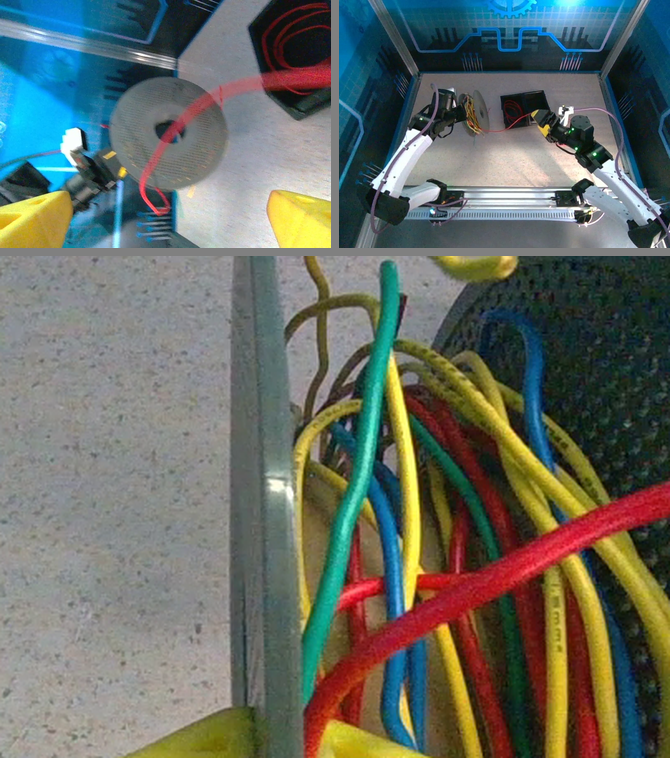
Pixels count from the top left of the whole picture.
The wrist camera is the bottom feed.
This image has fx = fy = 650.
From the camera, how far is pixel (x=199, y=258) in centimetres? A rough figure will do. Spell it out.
thirty-nine centimetres

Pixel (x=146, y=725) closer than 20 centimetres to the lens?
no

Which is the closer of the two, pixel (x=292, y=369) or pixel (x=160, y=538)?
pixel (x=160, y=538)

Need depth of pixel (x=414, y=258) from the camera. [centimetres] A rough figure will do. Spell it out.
forty-five centimetres

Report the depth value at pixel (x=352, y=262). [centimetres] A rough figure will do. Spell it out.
forty-three centimetres

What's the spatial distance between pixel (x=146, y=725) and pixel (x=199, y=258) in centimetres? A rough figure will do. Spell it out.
twenty-seven centimetres

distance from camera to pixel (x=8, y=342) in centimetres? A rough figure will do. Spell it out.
thirty-three centimetres

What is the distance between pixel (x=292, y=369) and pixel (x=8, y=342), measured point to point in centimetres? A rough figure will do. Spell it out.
sixteen centimetres

